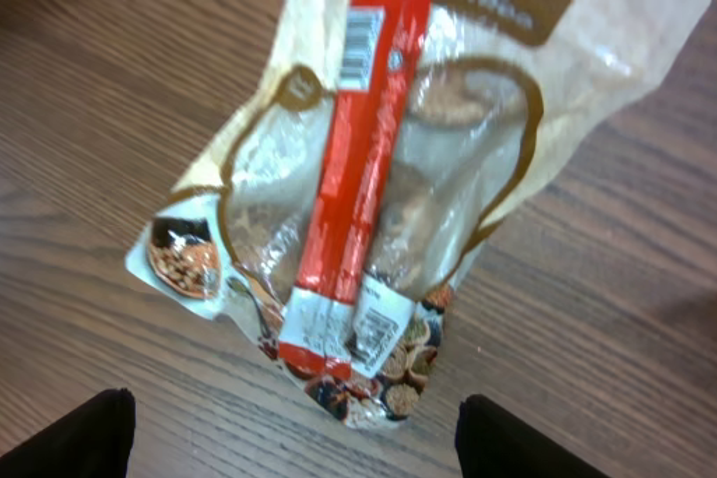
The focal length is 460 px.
- the packet at pixel <386, 225> side relative to gripper (left/right): right
- forward reach from the gripper tips to the white barcode label at pixel <361, 44>: 12.5 cm
- camera-to-packet at pixel <386, 225> distance: 18.1 cm
- the white barcode label at pixel <361, 44> lateral offset from jaws: right by 2.4 cm
